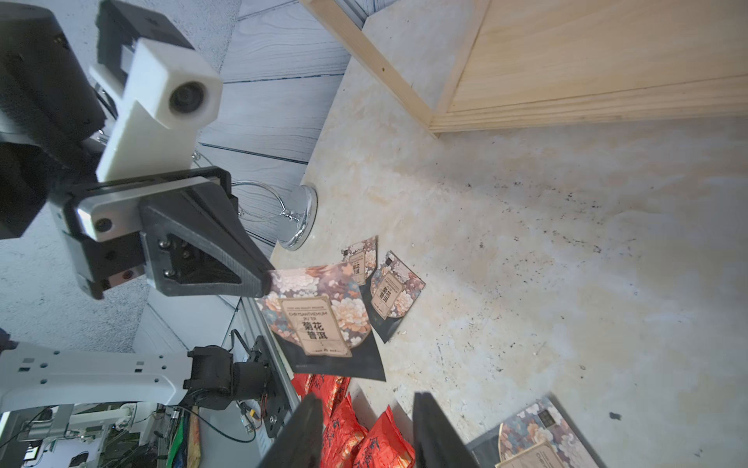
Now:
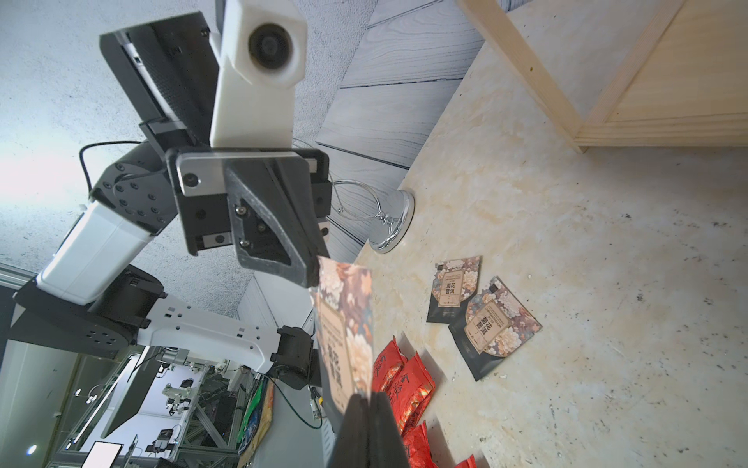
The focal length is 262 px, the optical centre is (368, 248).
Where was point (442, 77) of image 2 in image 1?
[326, 72]
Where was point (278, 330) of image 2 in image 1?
[189, 353]
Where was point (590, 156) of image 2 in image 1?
[442, 140]
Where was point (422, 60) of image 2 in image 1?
[303, 55]
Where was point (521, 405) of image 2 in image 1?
[418, 351]
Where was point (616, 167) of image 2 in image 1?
[459, 148]
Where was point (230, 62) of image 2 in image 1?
moved
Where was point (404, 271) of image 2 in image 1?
[315, 263]
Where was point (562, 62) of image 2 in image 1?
[416, 62]
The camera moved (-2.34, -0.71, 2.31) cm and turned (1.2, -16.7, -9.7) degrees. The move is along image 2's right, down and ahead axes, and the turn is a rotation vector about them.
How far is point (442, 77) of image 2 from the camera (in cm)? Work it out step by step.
In image 1: (326, 72)
Lens distortion: small, but non-square pixels can throw off triangulation
Estimated depth: about 63.7 cm
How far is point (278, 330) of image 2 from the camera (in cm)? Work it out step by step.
In image 1: (189, 353)
Lens distortion: small, but non-square pixels can throw off triangulation
Estimated depth: about 46.4 cm
